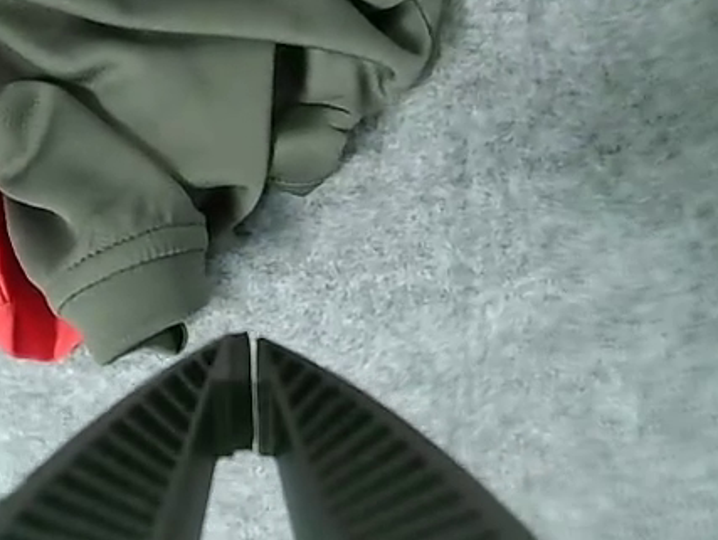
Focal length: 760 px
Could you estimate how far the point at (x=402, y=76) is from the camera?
0.217 meters
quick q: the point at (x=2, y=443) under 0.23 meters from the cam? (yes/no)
no
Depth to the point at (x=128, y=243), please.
0.194 meters
